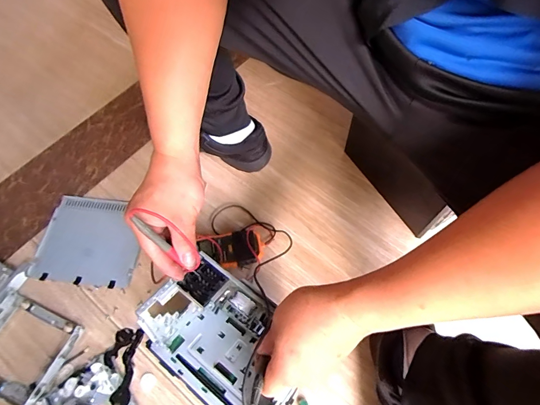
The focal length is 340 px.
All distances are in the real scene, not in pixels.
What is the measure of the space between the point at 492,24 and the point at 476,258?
0.168 metres

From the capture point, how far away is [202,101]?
0.357 m

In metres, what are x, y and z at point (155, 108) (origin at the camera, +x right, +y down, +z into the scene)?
(-0.111, -0.091, 0.339)

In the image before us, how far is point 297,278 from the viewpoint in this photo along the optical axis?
57.9 centimetres

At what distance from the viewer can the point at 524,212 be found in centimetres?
18.8

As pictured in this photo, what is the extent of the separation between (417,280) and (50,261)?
0.619 m

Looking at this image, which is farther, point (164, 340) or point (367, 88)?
point (164, 340)

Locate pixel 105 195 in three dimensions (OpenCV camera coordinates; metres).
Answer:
(-0.316, -0.013, 0.680)

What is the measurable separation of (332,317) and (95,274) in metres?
0.489

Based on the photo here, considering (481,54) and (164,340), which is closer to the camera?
(481,54)

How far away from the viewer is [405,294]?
0.754 feet

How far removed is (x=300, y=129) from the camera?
0.733m

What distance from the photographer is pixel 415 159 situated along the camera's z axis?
315 mm

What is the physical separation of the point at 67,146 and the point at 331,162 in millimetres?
550

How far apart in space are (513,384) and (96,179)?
2.380 ft

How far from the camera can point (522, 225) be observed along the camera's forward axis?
0.186 m

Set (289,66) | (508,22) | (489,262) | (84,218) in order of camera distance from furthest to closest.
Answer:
(84,218), (289,66), (508,22), (489,262)

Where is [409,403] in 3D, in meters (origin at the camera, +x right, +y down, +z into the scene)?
(0.165, 0.235, 0.385)

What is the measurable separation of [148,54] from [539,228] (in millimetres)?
331

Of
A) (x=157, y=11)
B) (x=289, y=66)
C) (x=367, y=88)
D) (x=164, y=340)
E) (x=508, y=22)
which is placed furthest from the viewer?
(x=164, y=340)

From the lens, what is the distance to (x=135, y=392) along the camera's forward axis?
0.519m

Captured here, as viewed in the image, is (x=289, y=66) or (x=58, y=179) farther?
(x=58, y=179)

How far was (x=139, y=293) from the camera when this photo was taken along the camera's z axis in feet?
1.932
